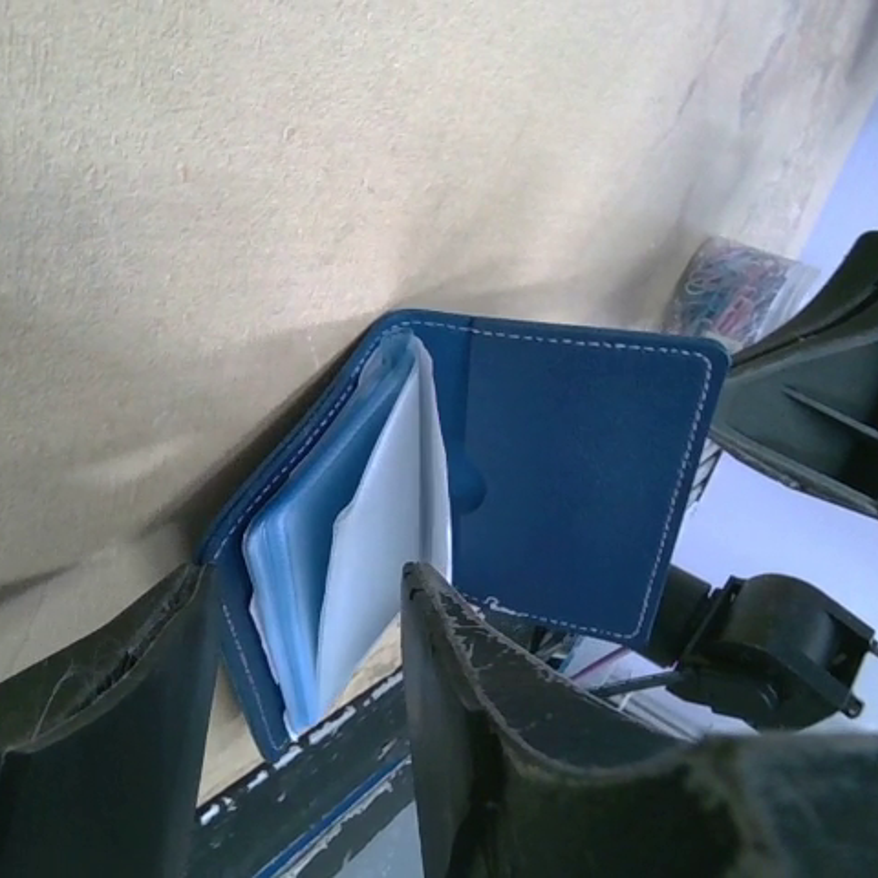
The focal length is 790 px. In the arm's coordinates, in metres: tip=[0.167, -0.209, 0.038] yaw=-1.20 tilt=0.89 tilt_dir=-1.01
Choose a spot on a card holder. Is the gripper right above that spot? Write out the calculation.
Card holder: at (573, 403)
Going straight down, the gripper lands at: (248, 539)
Error right in the picture ≈ 0.078 m
Error up in the picture ≈ 0.003 m
Picture right, in the arm's axes = (cos(yaw), sin(yaw)) = (cos(-1.20), sin(-1.20)) = (0.362, -0.932)
Picture up, in the arm's axes = (-sin(yaw), cos(yaw)) = (0.932, 0.362)
Move = error right × picture right + error up × picture up = 0.078 × (0.362, -0.932) + 0.003 × (0.932, 0.362) = (0.031, -0.072) m
Goal = tip + move = (0.167, -0.209) + (0.031, -0.072) = (0.198, -0.281) m
Distance to move = √(0.031² + (-0.072)²) = 0.078 m
Lined up (within 0.02 m)? 0.078 ≥ 0.02, so no
